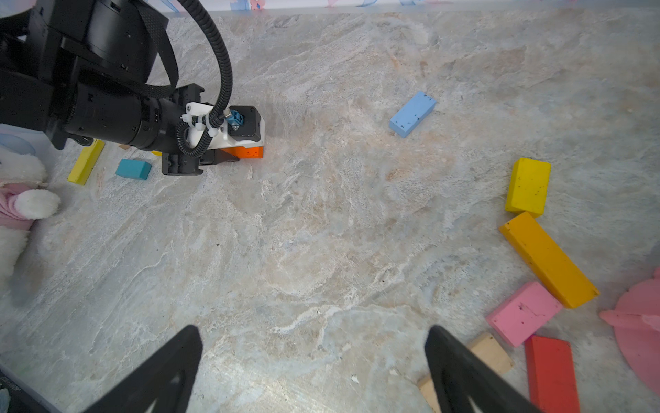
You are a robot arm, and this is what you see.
Would pushing the pink brick at 526,311 away from the light-blue brick at 418,108 send it rightward in this image?
A: yes B: no
A: yes
Swiping on a touchscreen showing this image from the light-blue brick at 418,108 straight over to the pink brick at 526,311, would the swipe go left or right?
A: left B: right
B: right
